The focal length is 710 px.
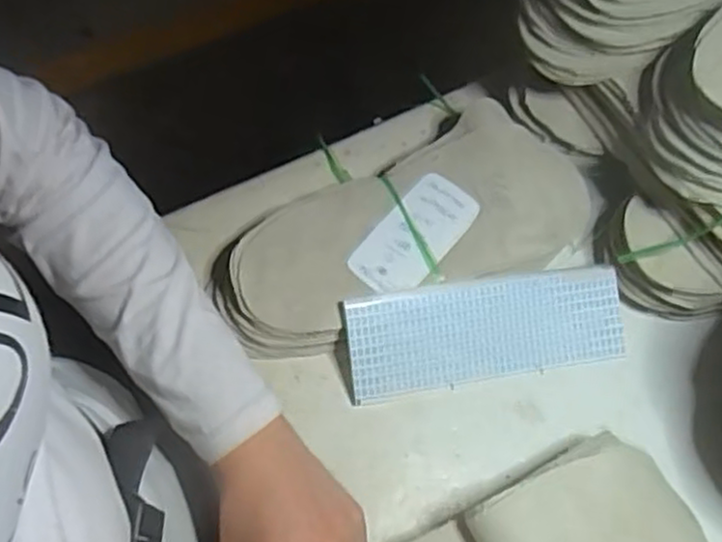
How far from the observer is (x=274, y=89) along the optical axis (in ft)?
6.456

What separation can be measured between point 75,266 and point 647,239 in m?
0.378

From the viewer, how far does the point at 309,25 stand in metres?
1.951

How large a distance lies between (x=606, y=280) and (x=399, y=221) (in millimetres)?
157

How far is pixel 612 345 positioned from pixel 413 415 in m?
0.155

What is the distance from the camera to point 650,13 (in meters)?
0.438

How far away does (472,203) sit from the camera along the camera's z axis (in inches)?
20.74

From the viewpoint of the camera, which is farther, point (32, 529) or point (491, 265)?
point (491, 265)

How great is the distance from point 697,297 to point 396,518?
258 millimetres

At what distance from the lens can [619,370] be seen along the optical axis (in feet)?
1.753

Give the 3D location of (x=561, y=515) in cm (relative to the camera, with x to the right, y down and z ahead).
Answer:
(11.4, 13.9, 40.9)

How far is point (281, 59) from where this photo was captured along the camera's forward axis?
195.4cm

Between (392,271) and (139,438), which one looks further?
(392,271)

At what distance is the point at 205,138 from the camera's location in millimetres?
2100

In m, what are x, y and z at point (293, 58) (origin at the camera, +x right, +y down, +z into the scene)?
(-0.185, -0.585, 1.967)

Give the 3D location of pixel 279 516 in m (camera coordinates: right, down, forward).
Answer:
(-0.043, 0.128, 0.373)

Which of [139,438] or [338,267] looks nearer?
[139,438]

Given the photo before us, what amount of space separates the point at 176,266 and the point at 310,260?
12.0 cm

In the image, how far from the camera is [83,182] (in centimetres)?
39.4

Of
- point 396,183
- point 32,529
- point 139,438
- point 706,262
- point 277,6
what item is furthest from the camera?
point 277,6

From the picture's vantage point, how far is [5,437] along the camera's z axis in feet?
0.707

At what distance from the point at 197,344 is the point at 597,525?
0.249 meters

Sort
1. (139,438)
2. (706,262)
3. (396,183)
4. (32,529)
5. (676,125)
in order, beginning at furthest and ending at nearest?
(396,183) → (706,262) → (676,125) → (139,438) → (32,529)
